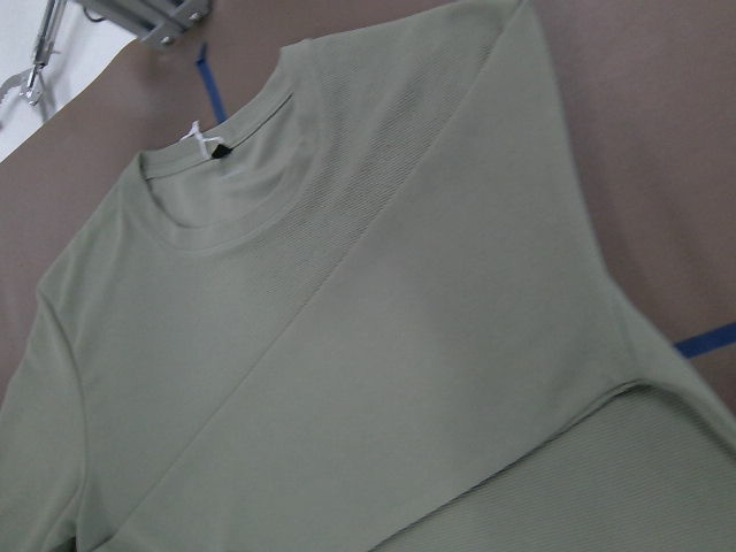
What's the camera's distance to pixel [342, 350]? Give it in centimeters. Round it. about 37 cm
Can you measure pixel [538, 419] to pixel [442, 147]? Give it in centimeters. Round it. about 18 cm
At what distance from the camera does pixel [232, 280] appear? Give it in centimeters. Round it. about 42 cm
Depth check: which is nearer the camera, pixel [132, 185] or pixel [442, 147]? pixel [442, 147]
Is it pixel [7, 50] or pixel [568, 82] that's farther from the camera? pixel [7, 50]
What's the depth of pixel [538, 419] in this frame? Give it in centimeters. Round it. about 31 cm
